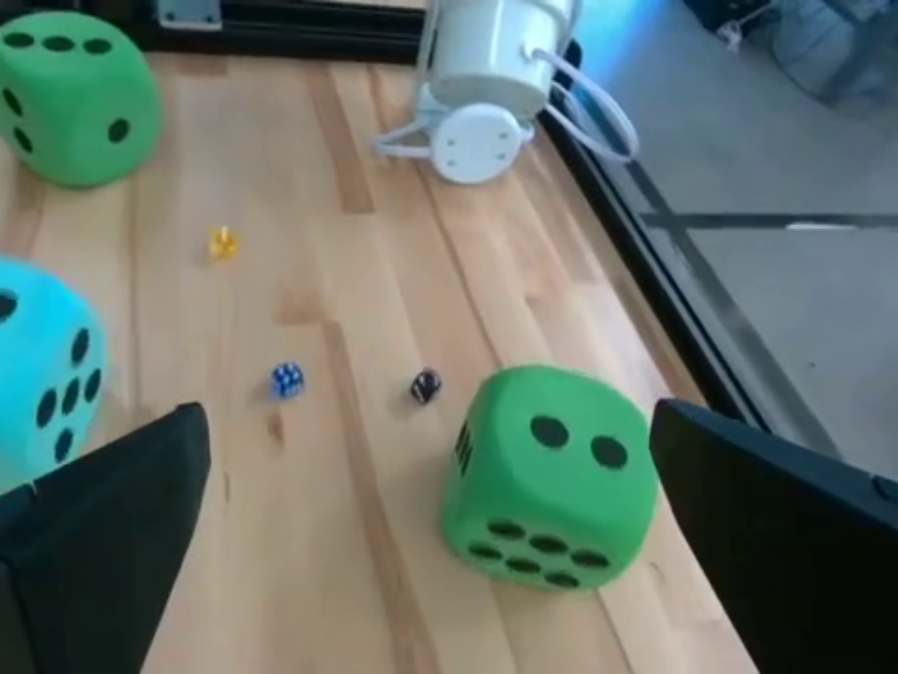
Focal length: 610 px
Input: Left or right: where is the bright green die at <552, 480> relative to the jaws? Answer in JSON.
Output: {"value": "right"}
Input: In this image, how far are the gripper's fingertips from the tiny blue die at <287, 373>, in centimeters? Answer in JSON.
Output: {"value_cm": 23.4}
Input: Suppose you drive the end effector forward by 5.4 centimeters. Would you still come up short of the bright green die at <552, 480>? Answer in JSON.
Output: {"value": true}
